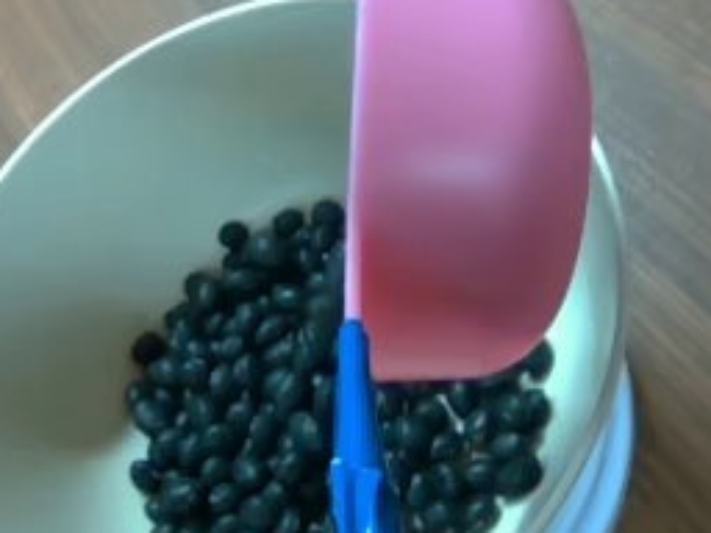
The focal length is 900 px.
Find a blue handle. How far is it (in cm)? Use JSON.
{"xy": [367, 509], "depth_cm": 8.4}
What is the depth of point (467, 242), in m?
0.13
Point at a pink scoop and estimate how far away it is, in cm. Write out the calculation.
Pixel: (473, 92)
Opposite edges: (353, 148), (586, 160)
Apparent size = sqrt((586 - 353)**2 + (160 - 148)**2) = 233 px
Real size ~ 3.5 cm
Depth = focal length * real size / apparent size = 900 * 3.5 / 233 = 13.5 cm
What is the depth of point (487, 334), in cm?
13.6
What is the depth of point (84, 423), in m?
0.25
